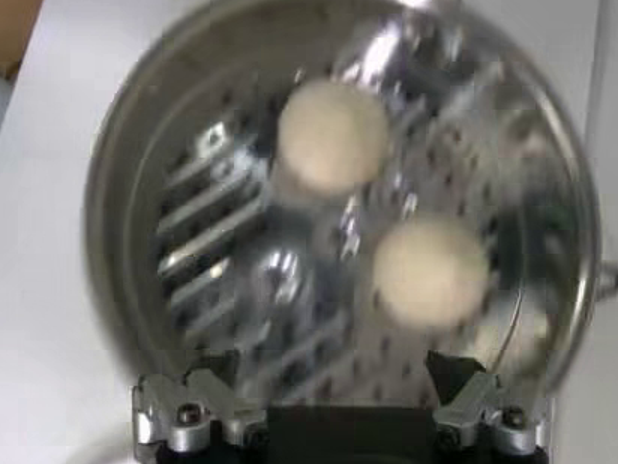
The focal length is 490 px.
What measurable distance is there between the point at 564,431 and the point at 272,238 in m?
0.376

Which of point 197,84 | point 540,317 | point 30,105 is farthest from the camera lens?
point 30,105

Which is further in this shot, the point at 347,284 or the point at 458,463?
the point at 347,284

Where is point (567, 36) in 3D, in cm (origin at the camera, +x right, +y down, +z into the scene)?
(30.0, -22.6, 56.9)

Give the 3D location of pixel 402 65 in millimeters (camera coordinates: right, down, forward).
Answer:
(68, -120, 358)

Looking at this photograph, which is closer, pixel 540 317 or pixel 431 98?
pixel 540 317

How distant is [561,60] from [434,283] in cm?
40.2

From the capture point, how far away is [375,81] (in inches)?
14.33

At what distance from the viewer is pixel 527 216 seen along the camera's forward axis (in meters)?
0.338

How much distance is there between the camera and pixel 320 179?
0.327 m

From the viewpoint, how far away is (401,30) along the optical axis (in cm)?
33.2

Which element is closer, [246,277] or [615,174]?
[246,277]

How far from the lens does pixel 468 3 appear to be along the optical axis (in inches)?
22.06

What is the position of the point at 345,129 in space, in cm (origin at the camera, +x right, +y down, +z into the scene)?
(2.3, -6.4, 30.9)

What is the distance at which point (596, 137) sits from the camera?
0.549 meters

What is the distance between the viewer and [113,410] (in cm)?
44.0

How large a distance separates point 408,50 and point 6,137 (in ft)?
1.245

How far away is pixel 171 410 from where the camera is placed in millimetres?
149

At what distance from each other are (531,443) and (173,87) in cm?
28.1

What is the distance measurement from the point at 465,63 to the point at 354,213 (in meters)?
0.124

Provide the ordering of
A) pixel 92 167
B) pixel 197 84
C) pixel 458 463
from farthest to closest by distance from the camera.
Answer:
pixel 197 84 → pixel 92 167 → pixel 458 463

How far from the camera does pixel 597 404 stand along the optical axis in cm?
49.6

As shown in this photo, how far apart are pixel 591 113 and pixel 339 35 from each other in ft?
1.189
